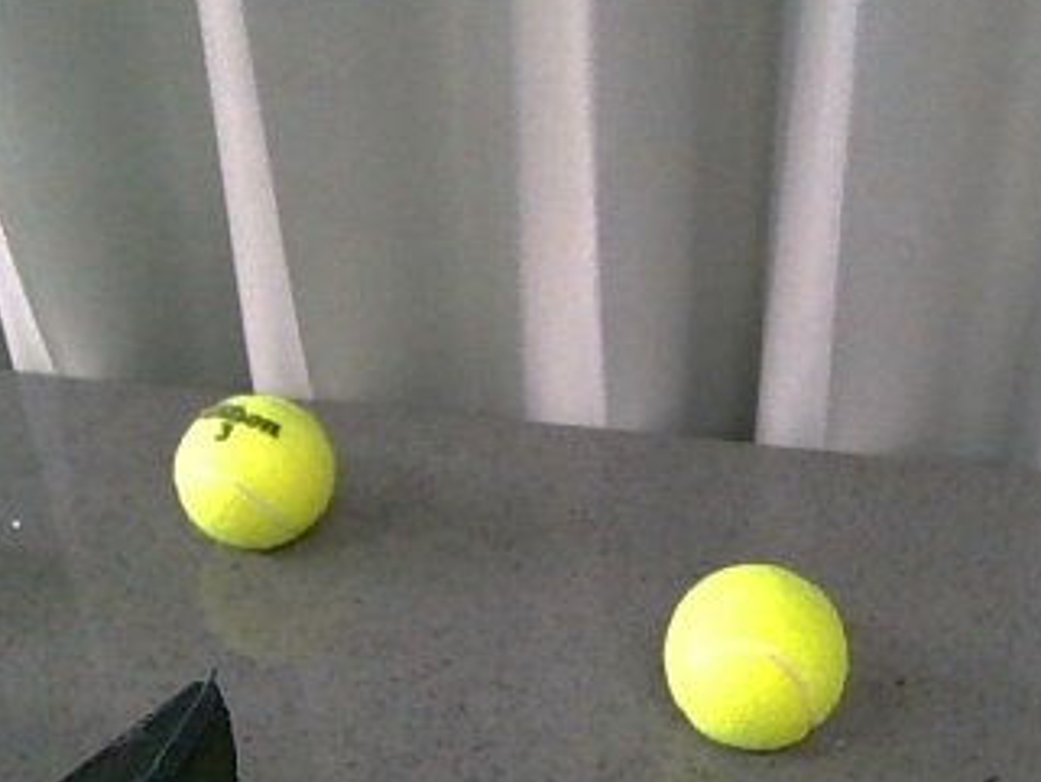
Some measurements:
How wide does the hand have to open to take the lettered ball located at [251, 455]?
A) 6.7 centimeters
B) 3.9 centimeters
A

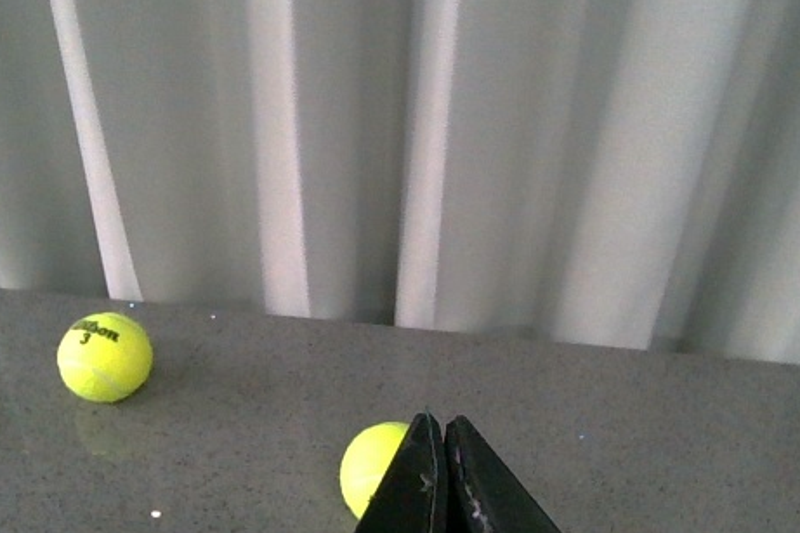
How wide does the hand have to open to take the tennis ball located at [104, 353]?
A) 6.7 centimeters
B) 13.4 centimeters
A

